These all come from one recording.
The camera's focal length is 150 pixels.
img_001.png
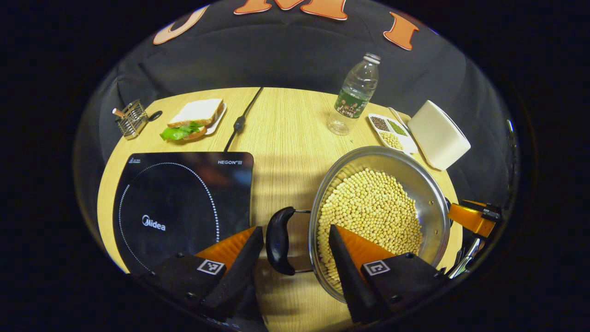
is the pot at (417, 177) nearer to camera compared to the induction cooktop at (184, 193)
Nope.
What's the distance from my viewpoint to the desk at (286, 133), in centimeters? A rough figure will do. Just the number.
27
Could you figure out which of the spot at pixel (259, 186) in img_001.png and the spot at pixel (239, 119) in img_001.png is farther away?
spot at pixel (239, 119) in img_001.png
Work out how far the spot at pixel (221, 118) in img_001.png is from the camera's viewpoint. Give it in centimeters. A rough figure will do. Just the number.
28
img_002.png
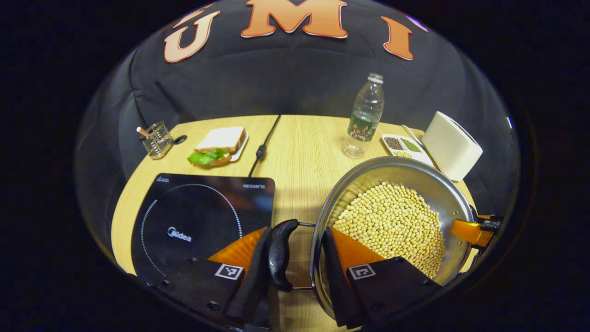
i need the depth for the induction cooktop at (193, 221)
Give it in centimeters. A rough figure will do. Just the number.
15
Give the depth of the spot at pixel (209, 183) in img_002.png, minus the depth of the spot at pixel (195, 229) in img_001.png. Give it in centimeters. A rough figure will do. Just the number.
9
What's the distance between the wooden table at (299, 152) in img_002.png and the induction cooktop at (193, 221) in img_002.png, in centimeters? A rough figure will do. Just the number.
25
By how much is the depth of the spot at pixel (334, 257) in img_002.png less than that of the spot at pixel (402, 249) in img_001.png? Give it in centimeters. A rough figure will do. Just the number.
7
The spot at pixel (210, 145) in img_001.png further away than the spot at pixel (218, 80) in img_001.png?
Nope.
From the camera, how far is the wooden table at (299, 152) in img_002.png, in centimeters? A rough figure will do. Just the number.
32
